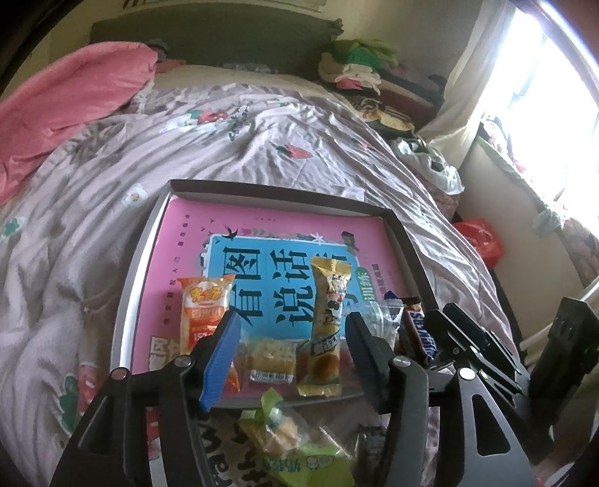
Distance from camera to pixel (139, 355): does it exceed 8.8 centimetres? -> Yes
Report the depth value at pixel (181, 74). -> Approx. 84.2 centimetres
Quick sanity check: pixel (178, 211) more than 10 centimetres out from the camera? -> Yes
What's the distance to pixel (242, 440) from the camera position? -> Approx. 12.7 centimetres
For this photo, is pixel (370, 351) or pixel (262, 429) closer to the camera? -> Pixel (370, 351)
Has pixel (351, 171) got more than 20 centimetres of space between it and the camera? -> Yes
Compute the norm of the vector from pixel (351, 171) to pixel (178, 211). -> Approx. 34.5 centimetres
